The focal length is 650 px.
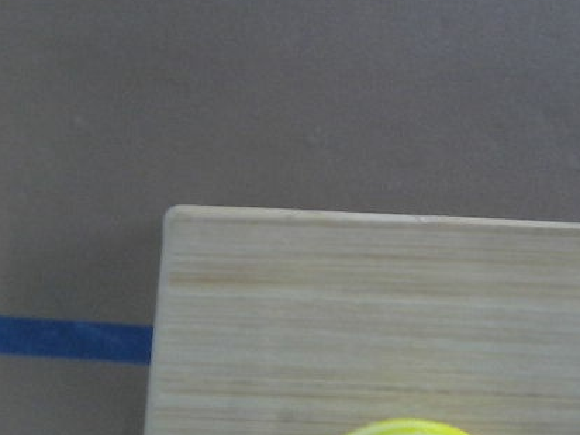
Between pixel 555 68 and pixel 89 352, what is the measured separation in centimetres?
15.3

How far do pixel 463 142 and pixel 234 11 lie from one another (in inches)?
3.03

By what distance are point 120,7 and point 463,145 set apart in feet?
0.354

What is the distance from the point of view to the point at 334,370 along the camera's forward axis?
0.160 metres

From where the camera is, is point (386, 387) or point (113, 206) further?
point (113, 206)

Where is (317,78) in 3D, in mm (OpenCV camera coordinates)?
(8, -40, 187)

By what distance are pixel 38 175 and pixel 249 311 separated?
76mm

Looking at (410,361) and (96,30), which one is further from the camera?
(96,30)

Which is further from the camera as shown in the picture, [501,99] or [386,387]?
[501,99]

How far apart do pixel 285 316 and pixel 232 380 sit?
2.0 cm

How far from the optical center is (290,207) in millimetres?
184

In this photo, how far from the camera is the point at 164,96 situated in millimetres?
191

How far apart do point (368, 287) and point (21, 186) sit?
0.103 metres

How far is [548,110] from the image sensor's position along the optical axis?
0.590 feet

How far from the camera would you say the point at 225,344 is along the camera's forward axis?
164mm

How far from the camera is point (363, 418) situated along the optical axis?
15.9 centimetres

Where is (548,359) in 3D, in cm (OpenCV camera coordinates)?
(6.3, 3.5, 15.6)

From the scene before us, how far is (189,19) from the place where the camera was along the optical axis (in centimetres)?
19.2

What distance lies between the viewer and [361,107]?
18.5cm

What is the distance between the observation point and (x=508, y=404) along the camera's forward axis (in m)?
0.156

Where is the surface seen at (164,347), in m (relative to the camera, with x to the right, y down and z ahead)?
(-0.031, 0.032, 0.165)
